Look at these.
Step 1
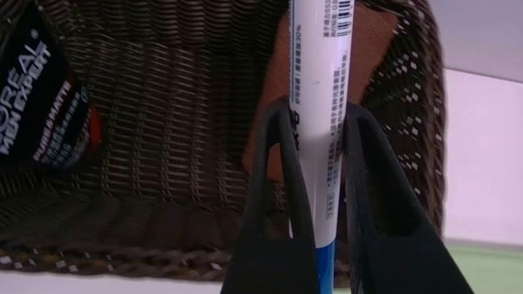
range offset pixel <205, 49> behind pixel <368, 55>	0.09 meters
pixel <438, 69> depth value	0.26 meters
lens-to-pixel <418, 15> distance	0.27 meters
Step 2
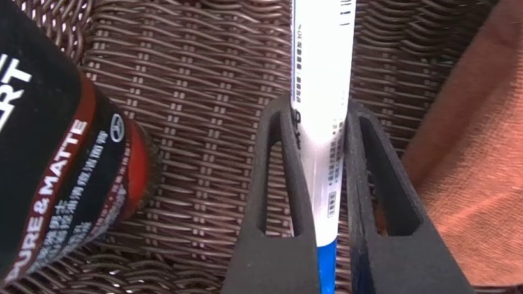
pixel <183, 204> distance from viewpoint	0.20 meters
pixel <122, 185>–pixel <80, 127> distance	0.04 meters
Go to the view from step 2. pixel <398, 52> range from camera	0.21 meters
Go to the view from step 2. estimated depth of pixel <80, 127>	0.11 meters
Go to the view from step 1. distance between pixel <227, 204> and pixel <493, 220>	0.24 meters
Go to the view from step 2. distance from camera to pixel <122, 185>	0.15 meters
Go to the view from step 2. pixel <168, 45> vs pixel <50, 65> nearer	pixel <50, 65>
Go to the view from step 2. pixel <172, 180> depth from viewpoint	0.20 meters
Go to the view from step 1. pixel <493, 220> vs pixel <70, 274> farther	pixel <493, 220>
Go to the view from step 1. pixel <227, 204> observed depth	0.32 meters
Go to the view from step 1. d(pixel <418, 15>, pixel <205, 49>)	0.17 meters
